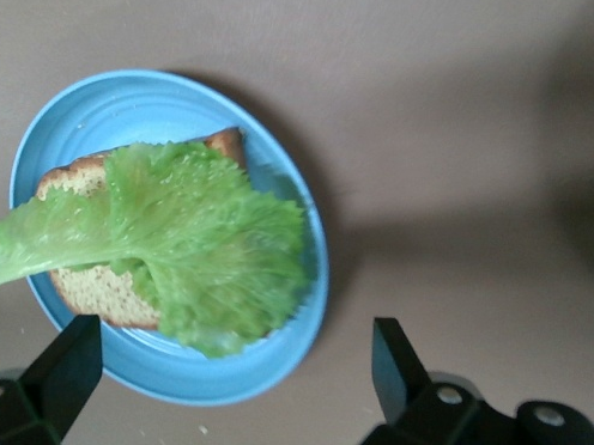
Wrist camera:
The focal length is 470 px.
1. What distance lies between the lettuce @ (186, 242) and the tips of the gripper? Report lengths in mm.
It's 58 mm.
